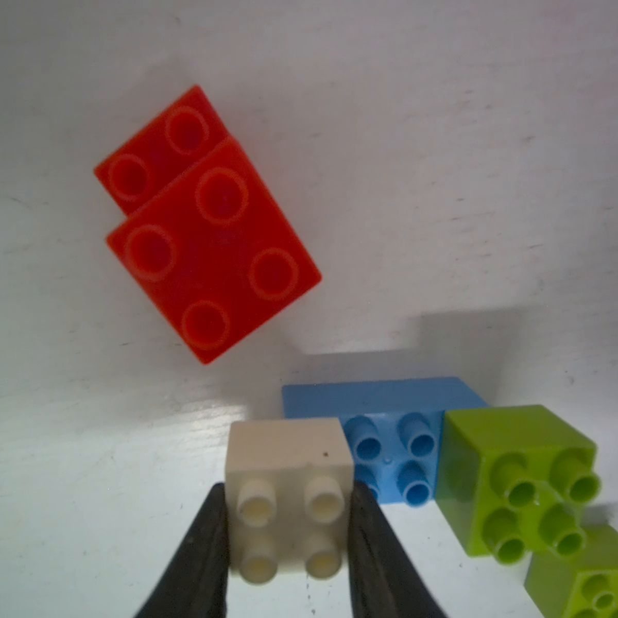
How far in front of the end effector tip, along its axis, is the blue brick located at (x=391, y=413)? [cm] Roughly 1.1 cm.
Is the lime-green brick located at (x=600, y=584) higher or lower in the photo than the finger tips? Lower.
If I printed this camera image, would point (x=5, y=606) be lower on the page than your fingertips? Yes.
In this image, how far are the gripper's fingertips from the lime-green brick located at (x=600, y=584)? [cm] Roughly 11.4 cm.
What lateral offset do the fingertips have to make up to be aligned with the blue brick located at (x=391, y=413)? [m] Right by 0.028 m.
